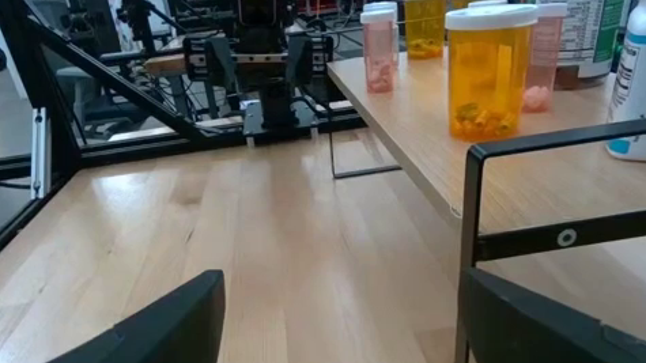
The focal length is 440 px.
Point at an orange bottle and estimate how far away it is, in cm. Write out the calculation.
Location: (490, 71)
Edges: (449, 73), (526, 71)
Size in the image = √((526 - 449)² + (73 - 71)²) = 77 px
Physical size ≈ 3.8 cm
Distance = focal length × physical size / size in the image = 440 × 3.8 / 77 = 21.7 cm
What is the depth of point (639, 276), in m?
0.344
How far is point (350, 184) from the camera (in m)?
0.553
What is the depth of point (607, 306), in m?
0.320
